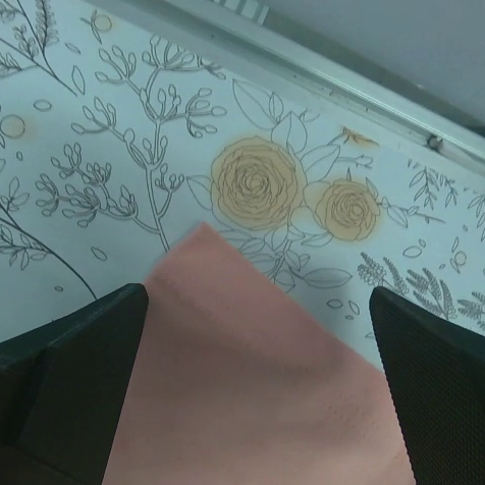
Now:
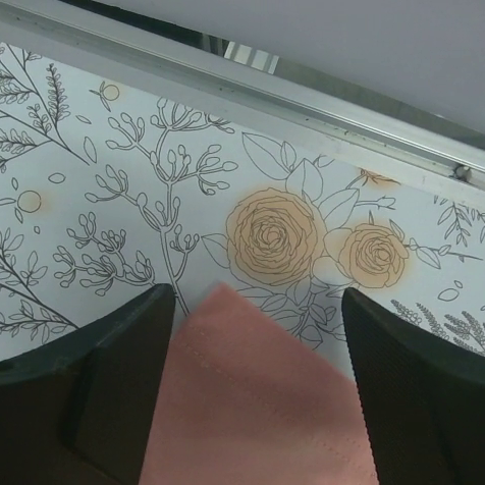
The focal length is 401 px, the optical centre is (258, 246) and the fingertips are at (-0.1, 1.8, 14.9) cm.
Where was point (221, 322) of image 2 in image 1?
[202, 261]
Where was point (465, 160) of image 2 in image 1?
[439, 131]
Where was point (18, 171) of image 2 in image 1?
[1, 94]
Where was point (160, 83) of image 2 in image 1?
[153, 20]
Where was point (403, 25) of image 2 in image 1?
out of view
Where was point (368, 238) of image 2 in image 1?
[344, 193]
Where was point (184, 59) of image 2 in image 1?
[177, 1]
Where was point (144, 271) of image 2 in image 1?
[127, 206]
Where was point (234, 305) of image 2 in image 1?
[215, 246]
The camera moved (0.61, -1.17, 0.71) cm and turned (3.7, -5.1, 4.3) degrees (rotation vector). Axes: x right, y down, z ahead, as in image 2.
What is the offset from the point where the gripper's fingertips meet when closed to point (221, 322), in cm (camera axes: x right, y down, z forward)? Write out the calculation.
Match in image 1: (202, 261)
Lens distortion: small
Corrected for the turn = (202, 261) rotated by (-3.7, 5.1, -4.3) degrees = (240, 290)
Parallax in y = 290 − 322 = -32 px
Pixels from centre = 290 − 246 = 44 px
Depth = (focal length × move down − pixels from centre × move ahead) ÷ parallax = (401 × (-1.17) − 44 × 0.71) ÷ (-32) = (-469.17 − 31.24) ÷ (-32) = -500.41 ÷ (-32) = 15.6 cm
Right of the camera = (x − centre x) × depth ÷ focal length = (221 − 258) × 15.6 ÷ 401 = -1.4 cm
Down from the camera = (y − centre y) × depth ÷ focal length = (322 − 246) × 15.6 ÷ 401 = 3.0 cm
From the fingertips = (right, down, depth) − fingertips = (-1.4, 3.0, 15.6) − (-0.1, 1.8, 14.9) = (-1.3, 1.2, 0.7) cm
If I closed now, would that point be between the fingertips? maybe
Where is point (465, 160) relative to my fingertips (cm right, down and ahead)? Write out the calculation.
Match in image 1: (439, 131)
Lens distortion: small
Corrected for the turn = (439, 131) rotated by (-3.7, 5.1, -4.3) degrees = (472, 139)
Parallax in y = 139 − 160 = -21 px
Pixels from centre = 139 − 246 = -107 px
Depth = (focal length × move down − pixels from centre × move ahead) ÷ parallax = (401 × (-1.17) − (-107) × 0.71) ÷ (-21) = (-469.17 − (-75.97)) ÷ (-21) = -393.2 ÷ (-21) = 18.7 cm
Right of the camera = (x − centre x) × depth ÷ focal length = (465 − 258) × 18.7 ÷ 401 = 9.7 cm
Down from the camera = (y − centre y) × depth ÷ focal length = (160 − 246) × 18.7 ÷ 401 = -4.0 cm
From the fingertips = (right, down, depth) − fingertips = (9.7, -4.0, 18.7) − (-0.1, 1.8, 14.9) = (9.8, -5.8, 3.8) cm
If I closed now, would that point be between the fingertips? no
